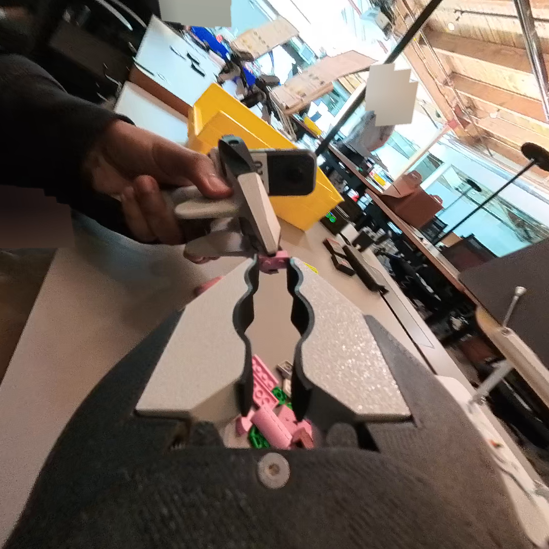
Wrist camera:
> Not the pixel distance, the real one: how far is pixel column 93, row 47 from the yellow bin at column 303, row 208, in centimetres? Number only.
105.3
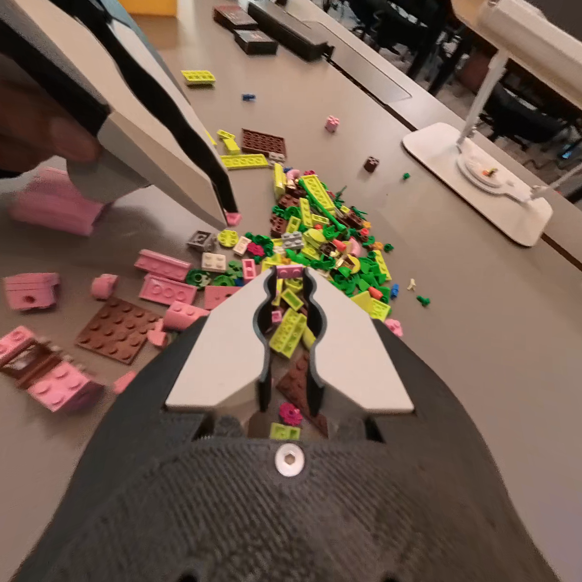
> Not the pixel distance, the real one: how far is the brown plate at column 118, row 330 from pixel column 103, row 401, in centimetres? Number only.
3.8
